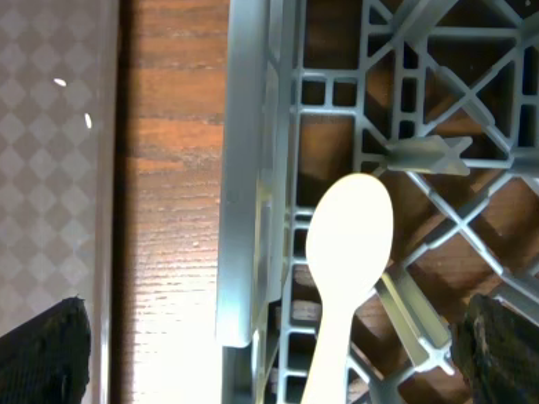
How far is it, along the gripper's heading, from the fingertips to the pale yellow plastic spoon?
a) 3.0 inches
b) 1.8 inches
c) 1.0 inches
a) 3.0 inches
Gripper aimed at the pale yellow plastic spoon, within 0.59 inches?
a) Yes
b) No
b) No
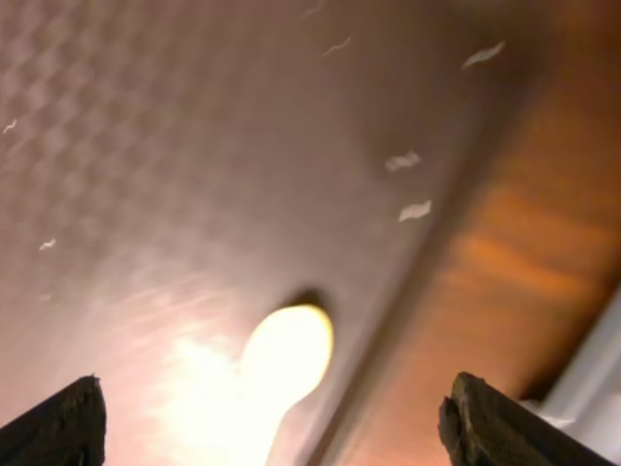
How far is it, along the gripper's heading, from the fingertips to the large dark brown serving tray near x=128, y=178?
a) 10.2 inches
b) 3.7 inches
c) 6.1 inches
d) 17.1 inches
c) 6.1 inches
Gripper aimed at the large dark brown serving tray, within 2 inches?
a) Yes
b) No
b) No
